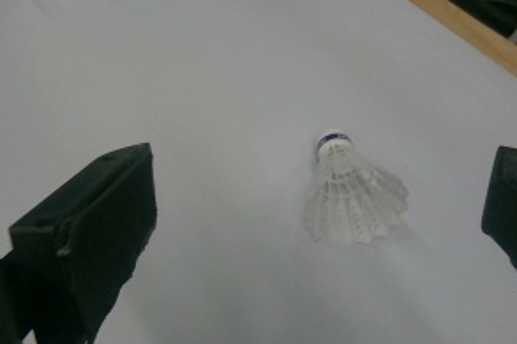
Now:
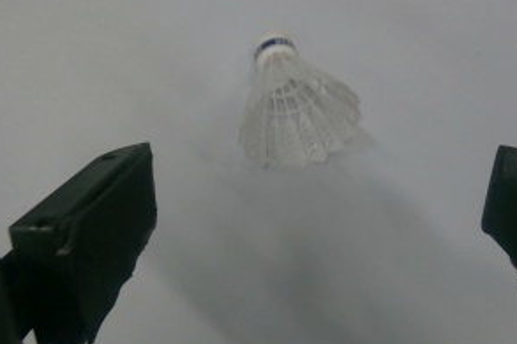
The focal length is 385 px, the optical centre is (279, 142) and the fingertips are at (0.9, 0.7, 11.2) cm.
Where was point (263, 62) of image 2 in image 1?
[324, 152]
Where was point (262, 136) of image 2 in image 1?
[317, 213]
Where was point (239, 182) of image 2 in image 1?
[294, 251]
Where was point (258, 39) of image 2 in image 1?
[321, 133]
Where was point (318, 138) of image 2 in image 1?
[365, 222]
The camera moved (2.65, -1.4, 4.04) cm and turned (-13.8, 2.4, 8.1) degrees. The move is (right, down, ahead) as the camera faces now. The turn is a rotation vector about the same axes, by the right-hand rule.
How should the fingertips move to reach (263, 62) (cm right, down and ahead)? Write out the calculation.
Match in image 1: (324, 152)
Lens distortion: small
Without the rotation = (324, 152) rotated by (13.8, -2.4, -8.1) degrees = (303, 53)
Parallax in x = 303 − 263 = 40 px
Pixels from centre = 303 − 279 = 24 px
Depth = (focal length × move right − pixels from centre × move ahead) ÷ parallax = (385 × 2.65 − 24 × 4.04) ÷ 40 = (1020.25 − 96.96) ÷ 40 = 923.29 ÷ 40 = 23.1 cm
Right of the camera = (x − centre x) × depth ÷ focal length = (263 − 279) × 23.1 ÷ 385 = -1.0 cm
Down from the camera = (y − centre y) × depth ÷ focal length = (62 − 142) × 23.1 ÷ 385 = -4.8 cm
Offset = (right, down, depth) − fingertips = (-1.0, -4.8, 23.1) − (0.9, 0.7, 11.2) = (-1.9, -5.5, 11.9) cm
Between the fingers? no
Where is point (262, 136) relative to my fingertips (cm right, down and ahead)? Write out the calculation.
Match in image 1: (317, 213)
Lens distortion: small
Without the rotation = (317, 213) rotated by (13.8, -2.4, -8.1) degrees = (303, 115)
Parallax in x = 303 − 262 = 41 px
Pixels from centre = 303 − 279 = 24 px
Depth = (focal length × move right − pixels from centre × move ahead) ÷ parallax = (385 × 2.65 − 24 × 4.04) ÷ 41 = (1020.25 − 96.96) ÷ 41 = 923.29 ÷ 41 = 22.5 cm
Right of the camera = (x − centre x) × depth ÷ focal length = (262 − 279) × 22.5 ÷ 385 = -1.0 cm
Down from the camera = (y − centre y) × depth ÷ focal length = (136 − 142) × 22.5 ÷ 385 = -0.4 cm
Offset = (right, down, depth) − fingertips = (-1.0, -0.4, 22.5) − (0.9, 0.7, 11.2) = (-1.9, -1.1, 11.3) cm
Between the fingers? no
